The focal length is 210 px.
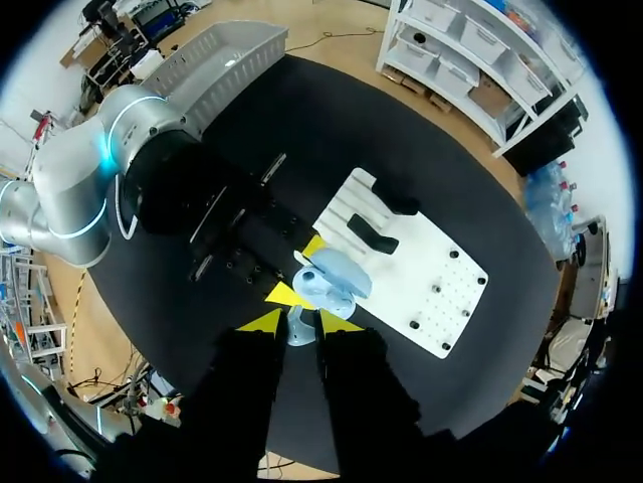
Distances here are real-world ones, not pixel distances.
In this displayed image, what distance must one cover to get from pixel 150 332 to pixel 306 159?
395 millimetres

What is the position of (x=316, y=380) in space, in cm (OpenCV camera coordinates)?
(1.2, 21.2, 25.6)

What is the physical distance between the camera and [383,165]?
299 millimetres

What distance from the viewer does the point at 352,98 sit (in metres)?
0.319

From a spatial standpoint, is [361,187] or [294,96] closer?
[361,187]

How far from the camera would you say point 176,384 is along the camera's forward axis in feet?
0.825

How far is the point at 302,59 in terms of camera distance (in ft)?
1.112

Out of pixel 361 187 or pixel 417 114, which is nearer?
pixel 361 187

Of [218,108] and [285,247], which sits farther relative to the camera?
[218,108]

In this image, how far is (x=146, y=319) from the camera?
0.880ft

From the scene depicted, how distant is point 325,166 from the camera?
300 millimetres

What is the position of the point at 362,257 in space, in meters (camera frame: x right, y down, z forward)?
(0.070, 0.029, 0.274)

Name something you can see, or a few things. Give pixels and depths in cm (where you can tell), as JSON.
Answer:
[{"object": "earbud", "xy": [298, 330]}, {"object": "case", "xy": [338, 274], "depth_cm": 13.9}]

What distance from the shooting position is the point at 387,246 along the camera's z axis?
24.4 centimetres

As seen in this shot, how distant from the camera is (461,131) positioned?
113.2 centimetres

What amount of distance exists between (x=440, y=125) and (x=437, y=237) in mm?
1383

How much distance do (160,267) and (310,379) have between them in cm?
29.1

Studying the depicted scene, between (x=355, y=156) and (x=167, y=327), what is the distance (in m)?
0.406
